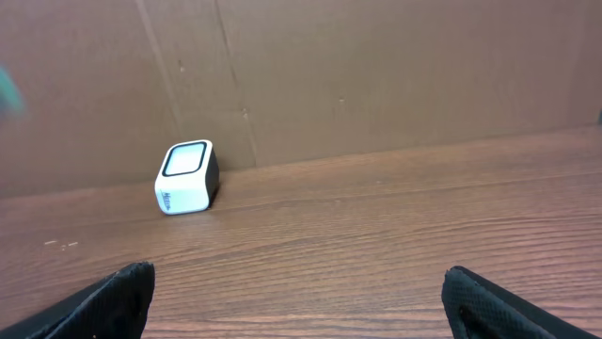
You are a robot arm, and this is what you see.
### Which way should I jog the tool to line it up with the white barcode scanner, left or right?
left

### Would the gripper still be short of the white barcode scanner after advancing 20 centimeters in the direction it points? Yes or no?
yes

